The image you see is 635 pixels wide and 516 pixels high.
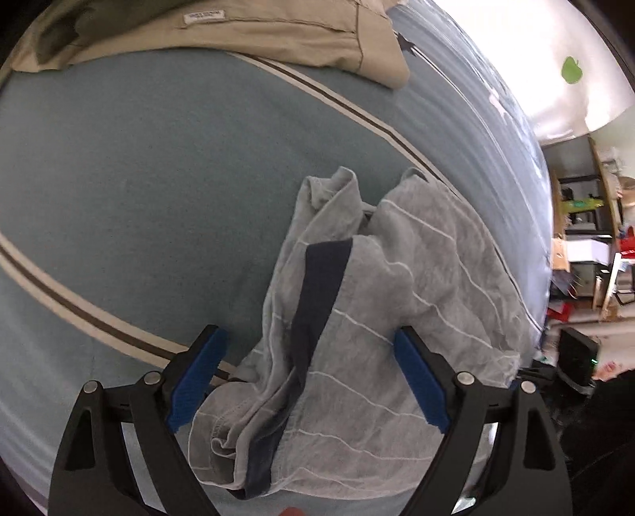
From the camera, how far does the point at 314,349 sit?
0.095 metres

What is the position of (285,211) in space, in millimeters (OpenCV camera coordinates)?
(-12, -25, 119)

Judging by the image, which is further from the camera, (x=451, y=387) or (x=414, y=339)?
(x=414, y=339)

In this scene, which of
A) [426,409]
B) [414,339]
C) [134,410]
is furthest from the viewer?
[414,339]

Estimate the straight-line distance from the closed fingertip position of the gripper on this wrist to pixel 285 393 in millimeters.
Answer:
44

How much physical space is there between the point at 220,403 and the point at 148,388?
4.1cm

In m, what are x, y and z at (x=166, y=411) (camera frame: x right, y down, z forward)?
(-0.044, 0.046, 0.056)

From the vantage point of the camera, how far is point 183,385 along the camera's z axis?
6.7 cm

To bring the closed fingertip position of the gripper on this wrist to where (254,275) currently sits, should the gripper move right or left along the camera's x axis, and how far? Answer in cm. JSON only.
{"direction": "left", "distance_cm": 2.6}

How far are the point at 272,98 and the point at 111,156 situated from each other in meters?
0.093

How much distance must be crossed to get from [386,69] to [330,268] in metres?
0.156

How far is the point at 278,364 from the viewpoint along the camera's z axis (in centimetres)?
9.5

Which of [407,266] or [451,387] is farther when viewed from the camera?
[407,266]

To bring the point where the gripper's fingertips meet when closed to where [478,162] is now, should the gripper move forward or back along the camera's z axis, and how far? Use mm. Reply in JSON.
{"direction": "forward", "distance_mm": 76}

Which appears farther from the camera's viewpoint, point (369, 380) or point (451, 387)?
point (369, 380)

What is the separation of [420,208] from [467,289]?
0.070m

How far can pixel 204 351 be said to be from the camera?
3.28 inches

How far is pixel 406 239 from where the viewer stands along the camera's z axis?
0.362ft

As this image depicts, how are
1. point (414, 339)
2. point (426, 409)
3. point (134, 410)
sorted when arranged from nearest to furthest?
point (134, 410)
point (426, 409)
point (414, 339)

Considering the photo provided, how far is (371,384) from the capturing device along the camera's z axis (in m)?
0.107

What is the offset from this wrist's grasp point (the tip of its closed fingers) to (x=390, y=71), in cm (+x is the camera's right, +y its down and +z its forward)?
(5.9, -17.7, 0.6)

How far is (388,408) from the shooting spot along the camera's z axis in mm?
113

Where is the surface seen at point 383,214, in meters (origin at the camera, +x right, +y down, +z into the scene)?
(0.035, -0.023, 0.114)

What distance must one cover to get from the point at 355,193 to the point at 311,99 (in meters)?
0.070

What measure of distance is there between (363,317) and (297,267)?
0.114 ft

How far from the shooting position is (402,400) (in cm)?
11.6

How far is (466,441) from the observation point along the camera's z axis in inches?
1.69
